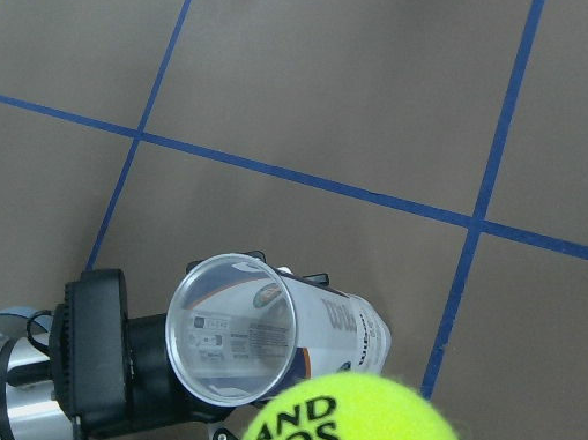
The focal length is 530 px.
(1) Would you say the spot at (142, 269) sits under 110 centimeters away from the camera?
A: Yes
B: No
Solution: A
(2) Would you say the spot at (414, 111) sits under 100 centimeters away from the camera?
A: No
B: Yes
Solution: B
(3) Would you say the spot at (492, 35) sits under 71 centimeters away from the camera?
A: Yes
B: No
Solution: A
(4) Would you say the spot at (203, 42) sits under 40 centimeters away from the camera?
A: No
B: Yes
Solution: A
(5) Would you say the spot at (236, 285) sits under 15 centimeters away from the camera?
A: No
B: Yes
Solution: A
(6) Would you say the spot at (312, 224) sits under 20 centimeters away from the camera?
A: No
B: Yes
Solution: A
(7) How far from the camera would you say the spot at (522, 295) is?
A: 74.2 centimeters
B: 41.1 centimeters
Solution: B
